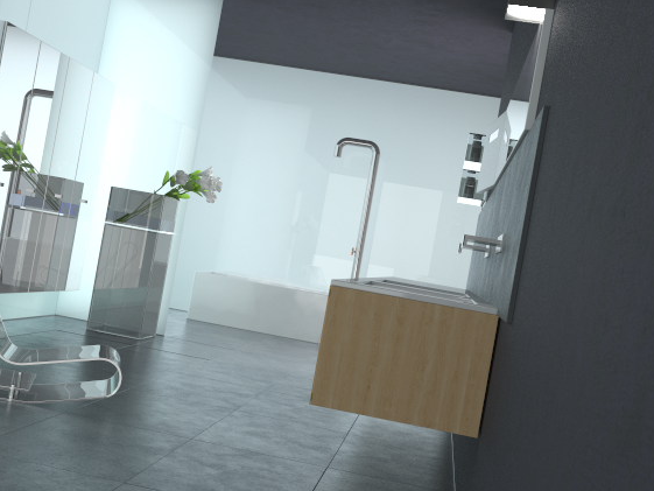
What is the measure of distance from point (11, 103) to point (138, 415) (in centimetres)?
336

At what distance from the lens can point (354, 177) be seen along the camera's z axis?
14861mm

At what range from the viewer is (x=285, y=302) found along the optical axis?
1373 centimetres

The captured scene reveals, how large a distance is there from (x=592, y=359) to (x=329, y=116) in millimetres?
13316

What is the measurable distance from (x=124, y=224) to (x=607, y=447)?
9310mm

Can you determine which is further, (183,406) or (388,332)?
(183,406)

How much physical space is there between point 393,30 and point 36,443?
7.69 m

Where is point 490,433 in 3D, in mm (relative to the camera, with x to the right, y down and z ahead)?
(607, 700, 3891)

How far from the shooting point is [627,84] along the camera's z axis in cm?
193

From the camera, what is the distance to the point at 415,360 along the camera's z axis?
4473mm

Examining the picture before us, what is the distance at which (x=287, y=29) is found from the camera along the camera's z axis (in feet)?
41.1

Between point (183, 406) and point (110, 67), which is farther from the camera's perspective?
point (110, 67)

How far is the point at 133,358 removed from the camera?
895 centimetres

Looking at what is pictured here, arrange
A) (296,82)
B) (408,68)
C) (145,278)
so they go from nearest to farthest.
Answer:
(145,278) → (408,68) → (296,82)

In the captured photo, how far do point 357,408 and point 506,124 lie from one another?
2.93m

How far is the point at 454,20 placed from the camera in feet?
35.2

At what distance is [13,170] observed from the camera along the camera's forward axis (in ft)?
28.5

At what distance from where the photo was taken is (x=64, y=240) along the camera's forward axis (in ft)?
33.3

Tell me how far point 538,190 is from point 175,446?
113 inches

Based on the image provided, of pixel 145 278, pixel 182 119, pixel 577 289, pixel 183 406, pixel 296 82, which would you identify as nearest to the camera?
pixel 577 289

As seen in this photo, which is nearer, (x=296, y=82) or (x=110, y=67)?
(x=110, y=67)

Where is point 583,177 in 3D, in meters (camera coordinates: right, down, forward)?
(0.58, -0.15, 2.37)

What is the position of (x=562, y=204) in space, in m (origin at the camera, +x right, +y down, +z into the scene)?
(0.61, -0.11, 2.73)
